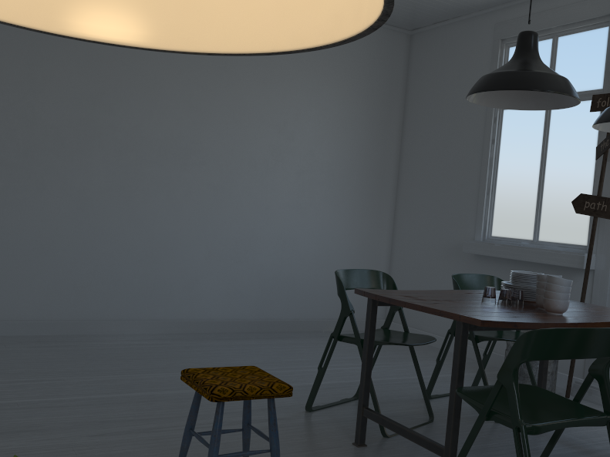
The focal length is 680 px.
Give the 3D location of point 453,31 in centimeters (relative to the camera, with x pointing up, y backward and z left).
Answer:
(222, -767, -167)

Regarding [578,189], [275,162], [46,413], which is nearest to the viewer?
[46,413]

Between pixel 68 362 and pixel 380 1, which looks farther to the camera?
pixel 68 362

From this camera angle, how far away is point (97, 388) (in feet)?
15.8

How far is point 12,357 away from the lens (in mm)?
5459

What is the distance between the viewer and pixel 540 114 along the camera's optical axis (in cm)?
660

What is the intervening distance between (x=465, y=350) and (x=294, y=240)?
444 centimetres

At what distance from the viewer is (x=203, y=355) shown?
613 cm

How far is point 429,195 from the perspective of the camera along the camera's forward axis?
7.84 meters

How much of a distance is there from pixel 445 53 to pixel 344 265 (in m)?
2.70

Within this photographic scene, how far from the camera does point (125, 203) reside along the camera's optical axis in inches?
265

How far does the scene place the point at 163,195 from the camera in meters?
6.92

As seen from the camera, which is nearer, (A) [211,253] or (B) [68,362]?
(B) [68,362]

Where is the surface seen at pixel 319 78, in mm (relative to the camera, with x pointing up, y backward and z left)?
(1693, -7741, -166)

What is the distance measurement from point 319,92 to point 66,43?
109 inches

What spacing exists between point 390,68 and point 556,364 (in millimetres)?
4114

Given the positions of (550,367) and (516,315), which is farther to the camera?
(550,367)

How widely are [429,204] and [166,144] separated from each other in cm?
302

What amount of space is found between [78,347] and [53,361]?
0.56 m

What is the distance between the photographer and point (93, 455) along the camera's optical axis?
11.7 ft

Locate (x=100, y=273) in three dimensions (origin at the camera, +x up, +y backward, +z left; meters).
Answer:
(-0.43, -6.66, 1.99)

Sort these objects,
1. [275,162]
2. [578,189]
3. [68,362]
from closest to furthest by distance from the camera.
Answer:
[68,362] < [578,189] < [275,162]

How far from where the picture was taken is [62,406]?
14.3 ft
